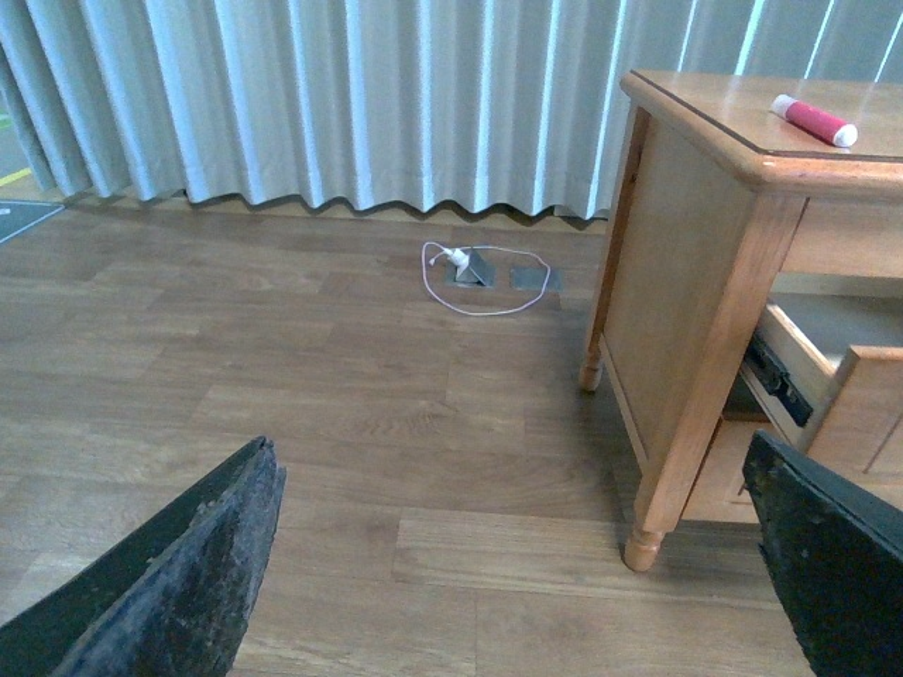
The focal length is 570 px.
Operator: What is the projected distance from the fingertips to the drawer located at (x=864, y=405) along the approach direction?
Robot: about 9.0in
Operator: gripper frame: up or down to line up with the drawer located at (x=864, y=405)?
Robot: down
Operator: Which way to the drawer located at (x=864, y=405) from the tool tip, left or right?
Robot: right
